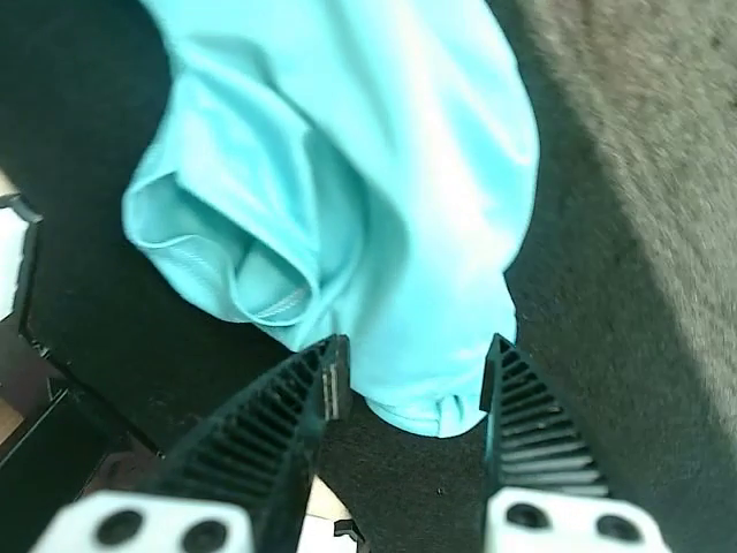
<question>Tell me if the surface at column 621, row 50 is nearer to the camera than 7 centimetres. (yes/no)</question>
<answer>No.</answer>
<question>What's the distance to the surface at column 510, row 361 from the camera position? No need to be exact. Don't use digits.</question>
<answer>Twelve centimetres.</answer>
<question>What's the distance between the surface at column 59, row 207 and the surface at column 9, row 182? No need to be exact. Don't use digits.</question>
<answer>Two centimetres.</answer>
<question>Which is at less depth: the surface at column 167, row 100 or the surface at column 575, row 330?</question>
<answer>The surface at column 167, row 100.</answer>
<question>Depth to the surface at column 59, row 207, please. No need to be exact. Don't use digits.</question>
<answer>Twenty-one centimetres.</answer>
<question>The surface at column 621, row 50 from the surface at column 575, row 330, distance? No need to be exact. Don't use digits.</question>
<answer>Eleven centimetres.</answer>
